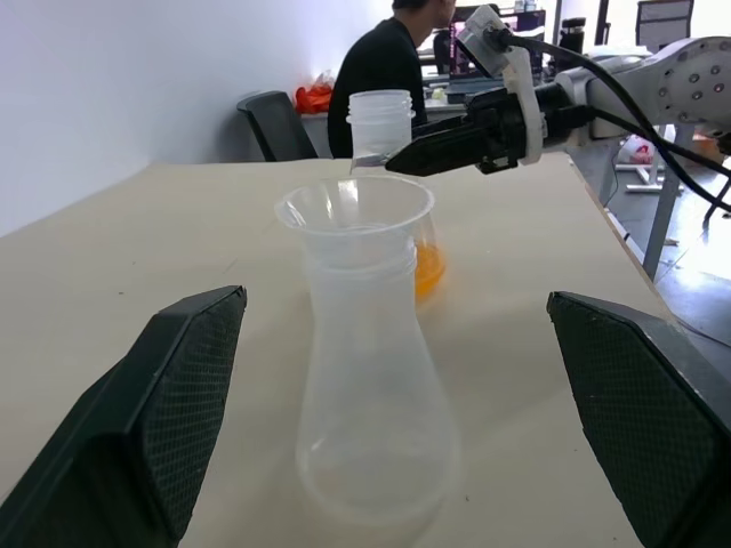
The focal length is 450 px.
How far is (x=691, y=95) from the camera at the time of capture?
0.942 feet

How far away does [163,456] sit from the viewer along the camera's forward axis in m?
0.061

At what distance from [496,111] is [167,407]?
288 mm

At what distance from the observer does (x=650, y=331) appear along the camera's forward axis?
0.071 m

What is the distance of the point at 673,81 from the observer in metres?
0.287

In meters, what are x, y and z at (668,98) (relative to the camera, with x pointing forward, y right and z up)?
(0.292, 0.199, 0.117)

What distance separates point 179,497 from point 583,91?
1.111 ft

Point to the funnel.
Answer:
(356, 208)

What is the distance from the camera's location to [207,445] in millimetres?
75

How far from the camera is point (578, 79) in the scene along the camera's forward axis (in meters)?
0.306

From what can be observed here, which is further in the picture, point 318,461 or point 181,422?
point 318,461

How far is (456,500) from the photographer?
0.210 m

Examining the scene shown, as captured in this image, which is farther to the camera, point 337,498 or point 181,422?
point 337,498

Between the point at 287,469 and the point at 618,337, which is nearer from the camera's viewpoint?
the point at 618,337

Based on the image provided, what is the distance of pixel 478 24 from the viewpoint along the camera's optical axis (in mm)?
292

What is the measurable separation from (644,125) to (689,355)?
0.944 feet

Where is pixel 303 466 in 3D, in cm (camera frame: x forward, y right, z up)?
(22.7, -3.2, -9.7)
